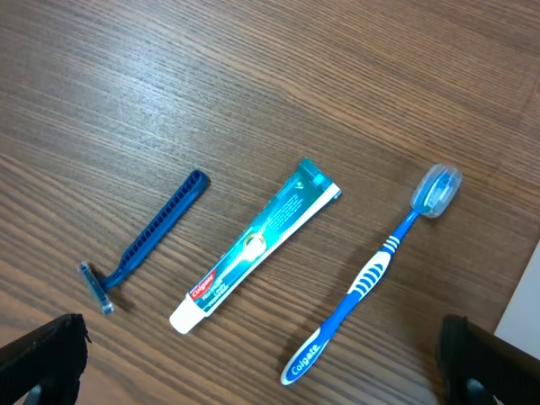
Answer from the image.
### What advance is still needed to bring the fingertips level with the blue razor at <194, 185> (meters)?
0.162 meters

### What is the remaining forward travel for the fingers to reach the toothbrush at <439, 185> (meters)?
0.149 meters

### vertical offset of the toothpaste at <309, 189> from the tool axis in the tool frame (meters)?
down by 0.029 meters

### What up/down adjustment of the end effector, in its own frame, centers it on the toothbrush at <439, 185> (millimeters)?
down by 22 millimeters

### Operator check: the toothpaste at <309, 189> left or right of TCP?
right

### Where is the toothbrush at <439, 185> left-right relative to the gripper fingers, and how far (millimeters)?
right by 115 millimeters

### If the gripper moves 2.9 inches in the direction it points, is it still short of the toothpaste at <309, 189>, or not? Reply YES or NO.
YES

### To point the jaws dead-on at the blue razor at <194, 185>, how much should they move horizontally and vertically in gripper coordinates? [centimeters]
left by 4.8 centimeters / down by 2.8 centimeters

